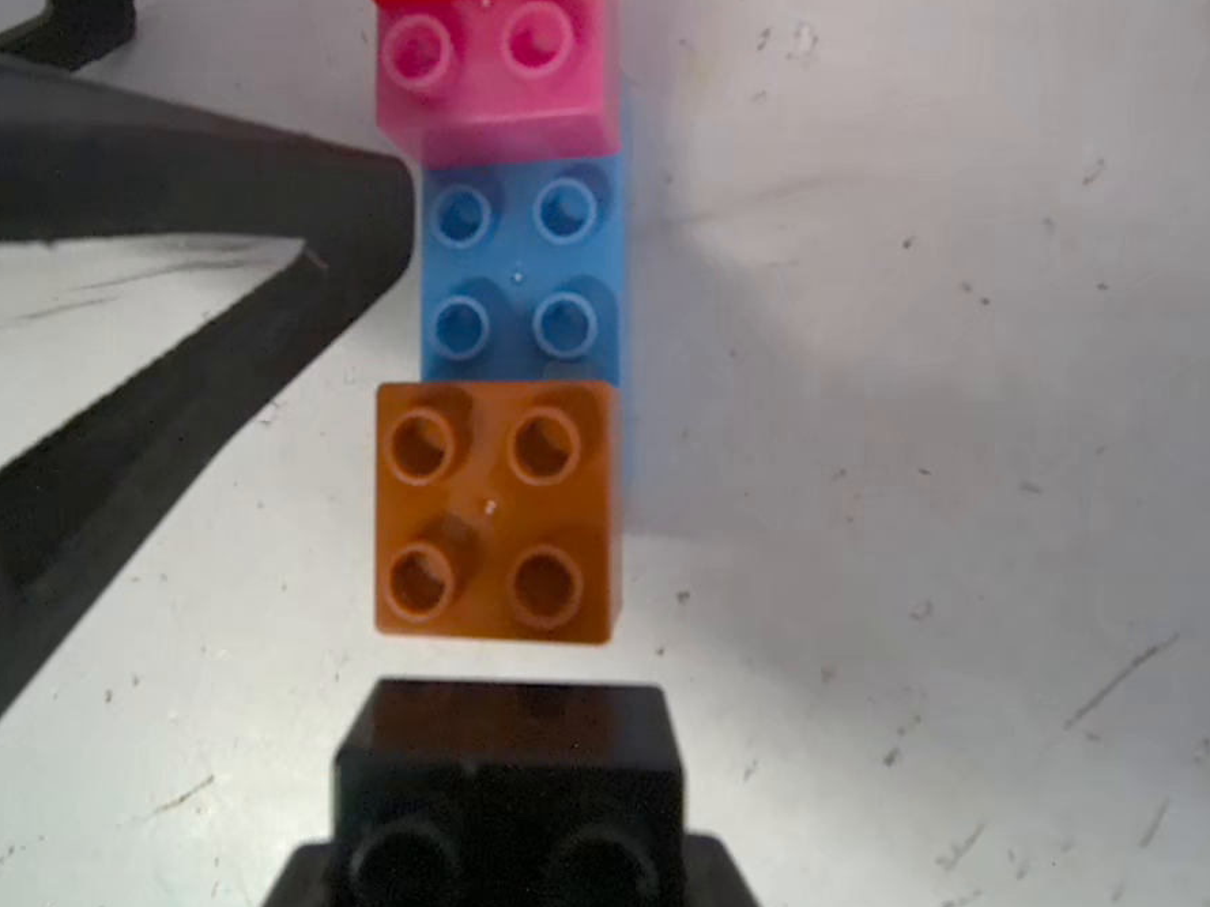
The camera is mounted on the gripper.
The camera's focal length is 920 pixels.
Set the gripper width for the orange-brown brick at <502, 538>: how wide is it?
32 mm
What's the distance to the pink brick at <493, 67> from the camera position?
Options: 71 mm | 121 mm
121 mm
